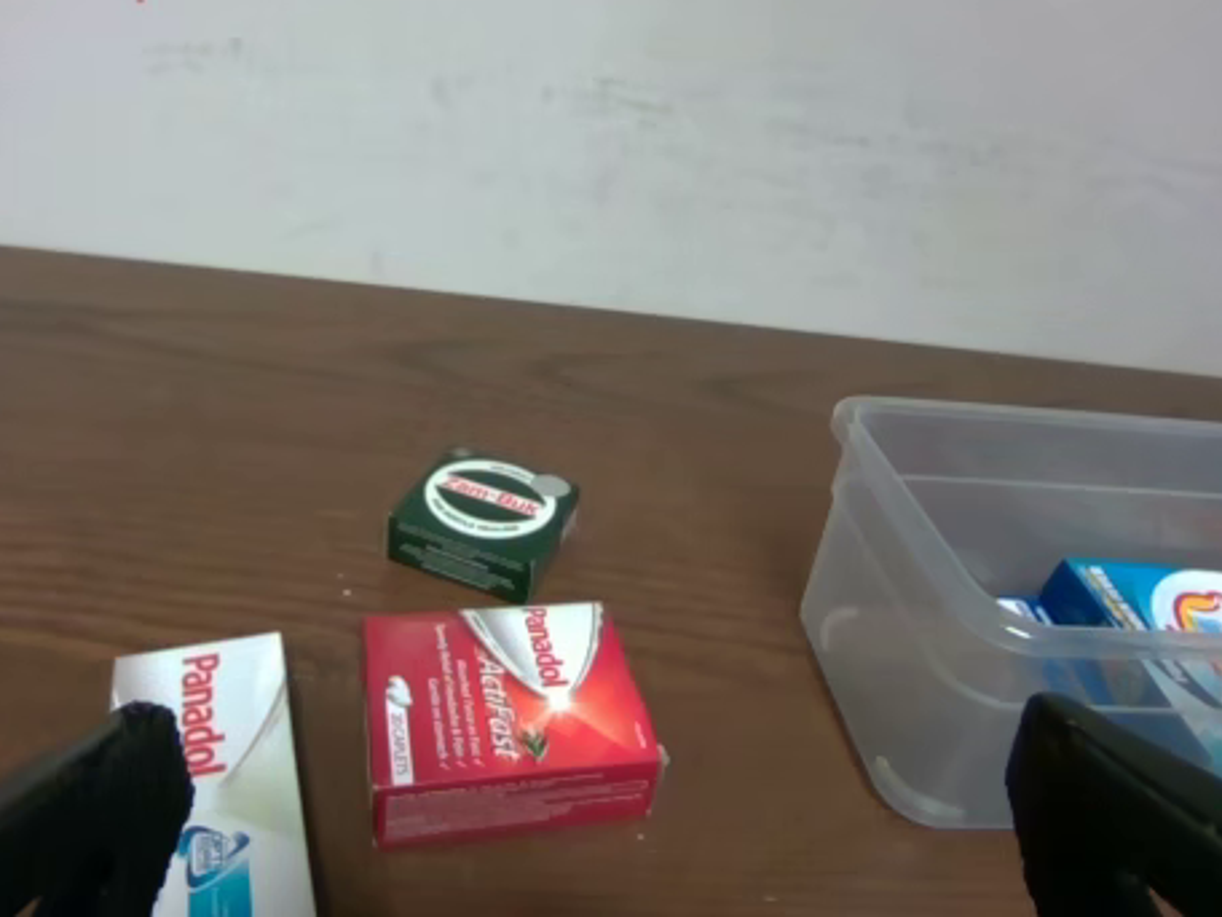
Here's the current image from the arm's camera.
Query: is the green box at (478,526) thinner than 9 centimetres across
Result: Yes.
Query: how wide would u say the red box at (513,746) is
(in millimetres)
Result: 85
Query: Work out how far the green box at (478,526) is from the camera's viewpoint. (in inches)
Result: 14.0
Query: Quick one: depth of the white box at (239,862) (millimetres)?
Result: 221
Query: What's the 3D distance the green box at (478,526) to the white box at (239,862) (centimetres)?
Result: 16.0
